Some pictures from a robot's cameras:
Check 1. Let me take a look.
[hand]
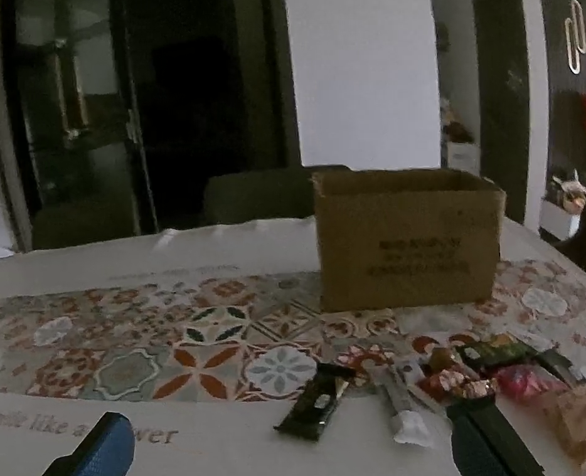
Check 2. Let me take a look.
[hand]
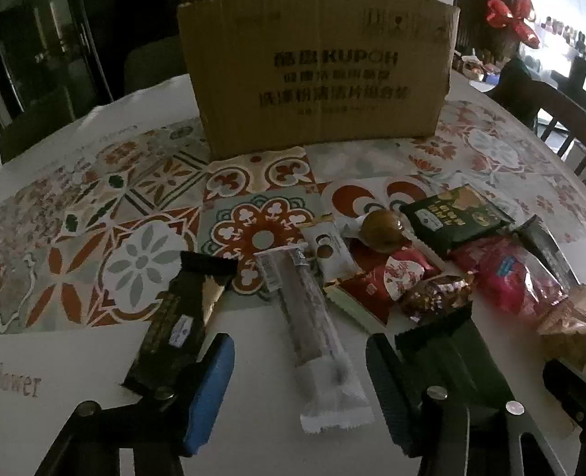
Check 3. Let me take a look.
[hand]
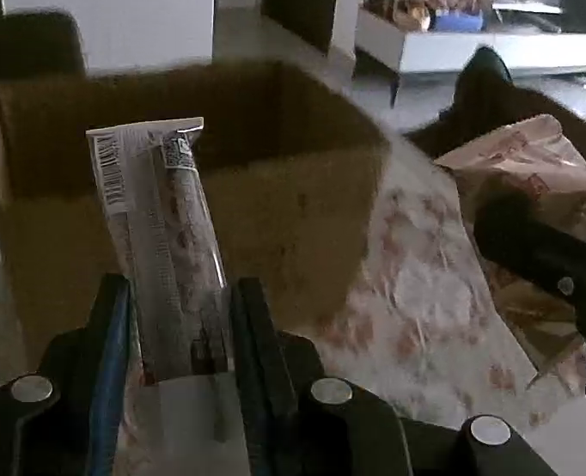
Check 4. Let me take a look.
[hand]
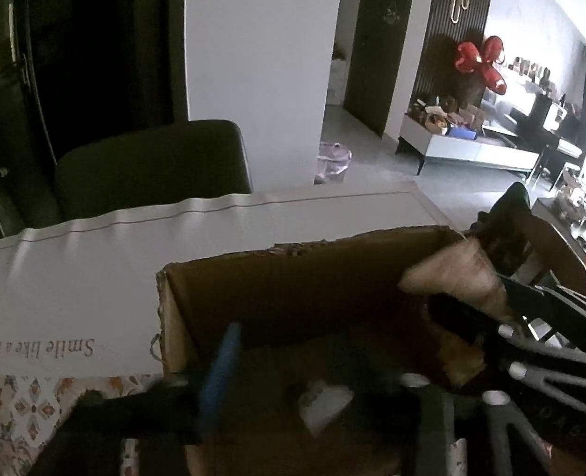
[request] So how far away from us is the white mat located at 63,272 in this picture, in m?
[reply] 0.33 meters
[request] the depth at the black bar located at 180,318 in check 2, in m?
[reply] 0.14 meters
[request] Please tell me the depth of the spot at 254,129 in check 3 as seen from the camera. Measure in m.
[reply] 0.43 meters
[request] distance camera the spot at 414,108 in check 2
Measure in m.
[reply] 0.23 meters
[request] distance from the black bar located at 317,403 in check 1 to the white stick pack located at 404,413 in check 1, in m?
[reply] 0.08 meters
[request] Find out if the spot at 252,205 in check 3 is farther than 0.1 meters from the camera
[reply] yes
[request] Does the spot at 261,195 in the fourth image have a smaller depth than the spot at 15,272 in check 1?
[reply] yes
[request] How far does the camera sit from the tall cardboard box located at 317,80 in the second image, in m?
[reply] 0.20 meters
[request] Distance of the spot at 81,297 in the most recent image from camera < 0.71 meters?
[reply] yes
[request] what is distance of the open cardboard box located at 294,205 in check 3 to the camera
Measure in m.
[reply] 0.30 meters
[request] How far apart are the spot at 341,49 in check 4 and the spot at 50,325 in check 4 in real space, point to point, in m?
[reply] 3.68 meters
